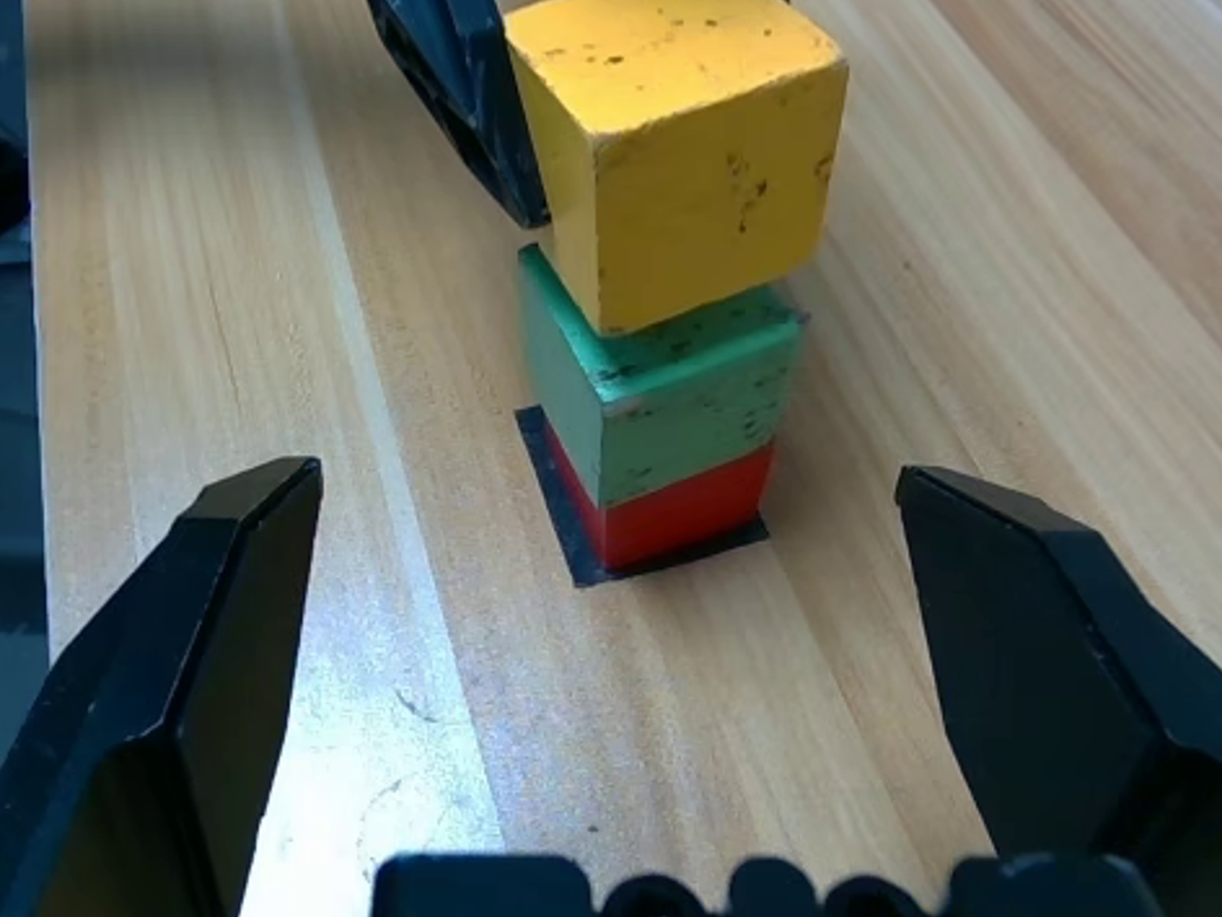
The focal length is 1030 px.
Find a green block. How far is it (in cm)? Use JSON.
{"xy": [651, 407], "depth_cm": 19.2}
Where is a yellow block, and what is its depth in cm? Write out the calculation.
Position in the image: (679, 86)
Opposite edges: (544, 179), (846, 86)
Size in pixels = √((846 - 544)² + (179 - 86)²) = 316 px
Physical size ≈ 4.9 cm
Distance from the camera = focal length · physical size / size in pixels = 1030 · 4.9 / 316 = 16.0 cm
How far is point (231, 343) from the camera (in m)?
0.29
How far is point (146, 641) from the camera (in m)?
0.09
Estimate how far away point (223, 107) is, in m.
0.34
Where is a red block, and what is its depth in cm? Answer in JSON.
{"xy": [713, 501], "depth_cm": 23.2}
